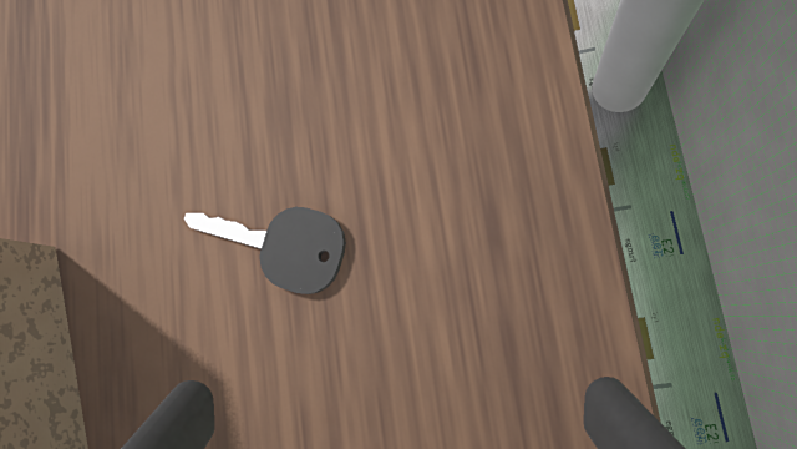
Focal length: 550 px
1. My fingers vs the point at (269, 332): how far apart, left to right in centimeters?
4.3cm to the left
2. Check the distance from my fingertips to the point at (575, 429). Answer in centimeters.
5.6cm
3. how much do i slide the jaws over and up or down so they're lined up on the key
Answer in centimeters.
3.6cm to the left, 3.3cm up
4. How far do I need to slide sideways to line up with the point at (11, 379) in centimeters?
11.9cm to the left
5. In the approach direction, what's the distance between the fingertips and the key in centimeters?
4.9cm
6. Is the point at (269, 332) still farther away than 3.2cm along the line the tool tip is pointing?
yes
